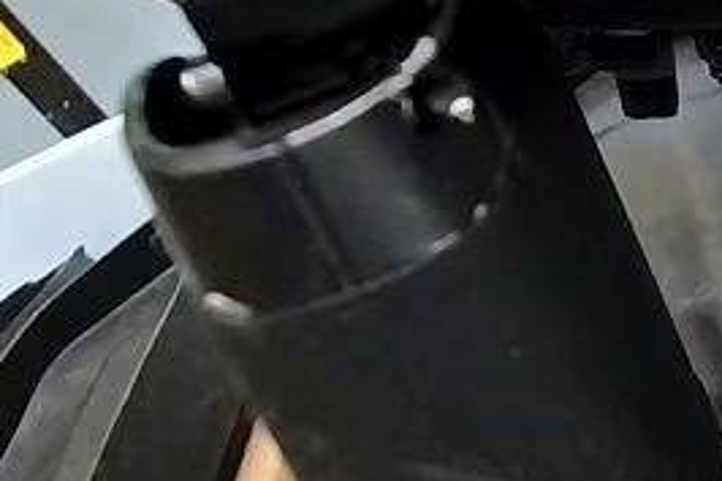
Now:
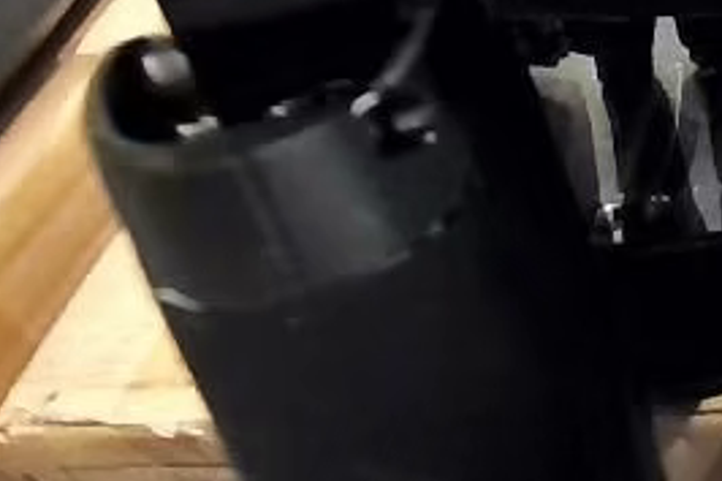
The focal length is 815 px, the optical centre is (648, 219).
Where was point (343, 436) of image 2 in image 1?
on the gripper
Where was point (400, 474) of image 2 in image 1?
on the gripper
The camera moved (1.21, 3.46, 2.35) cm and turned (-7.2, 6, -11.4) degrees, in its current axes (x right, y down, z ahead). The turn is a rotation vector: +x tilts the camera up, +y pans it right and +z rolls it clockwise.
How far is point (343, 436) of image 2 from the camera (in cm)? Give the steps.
Same point in image 1: it moves with the camera, so can't triangulate
Depth by eye ≈ 6.0 cm
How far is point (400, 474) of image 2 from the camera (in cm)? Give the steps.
Same point in image 1: it moves with the camera, so can't triangulate
Depth by eye ≈ 6.3 cm
